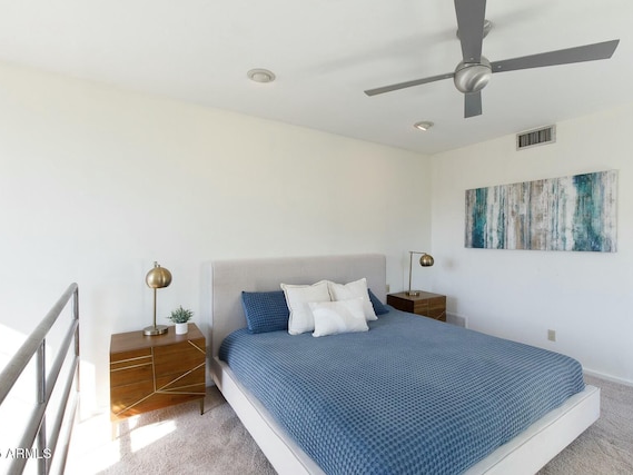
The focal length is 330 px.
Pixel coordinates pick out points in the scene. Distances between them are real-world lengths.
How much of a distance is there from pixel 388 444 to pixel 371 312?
1.74 metres

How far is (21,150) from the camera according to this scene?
7.64 feet

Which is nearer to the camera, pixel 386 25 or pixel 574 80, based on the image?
pixel 386 25

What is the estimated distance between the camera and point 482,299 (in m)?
3.96

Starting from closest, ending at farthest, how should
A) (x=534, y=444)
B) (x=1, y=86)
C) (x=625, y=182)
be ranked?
1. (x=534, y=444)
2. (x=1, y=86)
3. (x=625, y=182)

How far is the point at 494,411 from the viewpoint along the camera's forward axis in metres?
1.56

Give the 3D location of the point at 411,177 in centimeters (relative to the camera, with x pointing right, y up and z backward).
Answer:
(128, 81, -438)

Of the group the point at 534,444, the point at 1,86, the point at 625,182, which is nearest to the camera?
the point at 534,444

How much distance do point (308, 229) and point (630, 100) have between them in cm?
309

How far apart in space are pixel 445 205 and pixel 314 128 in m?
2.12

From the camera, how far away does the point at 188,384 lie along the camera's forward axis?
2409 millimetres

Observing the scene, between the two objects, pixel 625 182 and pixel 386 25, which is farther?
pixel 625 182

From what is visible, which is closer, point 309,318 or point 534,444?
point 534,444

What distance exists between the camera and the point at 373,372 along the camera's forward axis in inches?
74.6

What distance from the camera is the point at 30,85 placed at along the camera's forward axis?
7.71 ft

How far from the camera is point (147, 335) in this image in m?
2.50

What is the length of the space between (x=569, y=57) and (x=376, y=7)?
3.29 feet

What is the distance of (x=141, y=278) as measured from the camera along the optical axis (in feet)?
8.84

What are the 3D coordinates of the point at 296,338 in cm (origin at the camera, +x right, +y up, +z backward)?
(-15, -78, -253)

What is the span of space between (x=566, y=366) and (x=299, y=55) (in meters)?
2.62

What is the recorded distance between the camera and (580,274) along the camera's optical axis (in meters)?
3.12

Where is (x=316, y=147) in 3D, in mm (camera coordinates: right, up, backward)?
(4, 981, -3576)

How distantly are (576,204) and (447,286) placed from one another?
69.7 inches
